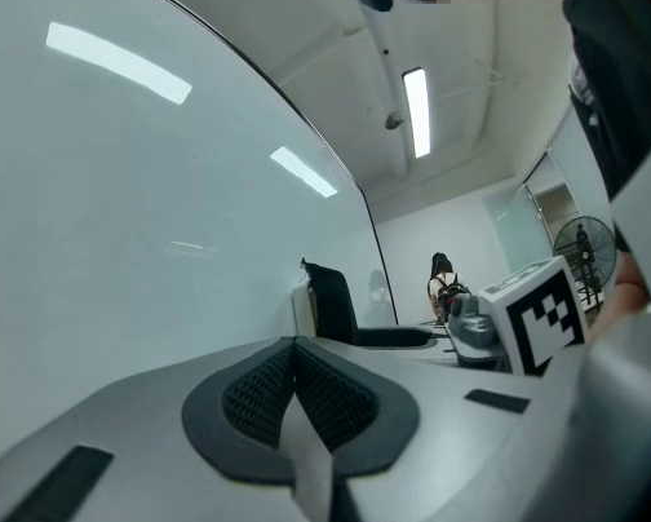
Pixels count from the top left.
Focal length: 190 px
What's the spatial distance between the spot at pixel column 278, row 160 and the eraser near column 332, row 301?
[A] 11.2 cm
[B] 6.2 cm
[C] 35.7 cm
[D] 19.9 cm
[D] 19.9 cm
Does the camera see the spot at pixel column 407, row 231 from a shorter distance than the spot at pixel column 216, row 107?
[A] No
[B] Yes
[A] No
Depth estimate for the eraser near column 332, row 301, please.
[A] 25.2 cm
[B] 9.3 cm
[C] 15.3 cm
[C] 15.3 cm
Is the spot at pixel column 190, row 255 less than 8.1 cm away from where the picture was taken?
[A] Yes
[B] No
[B] No
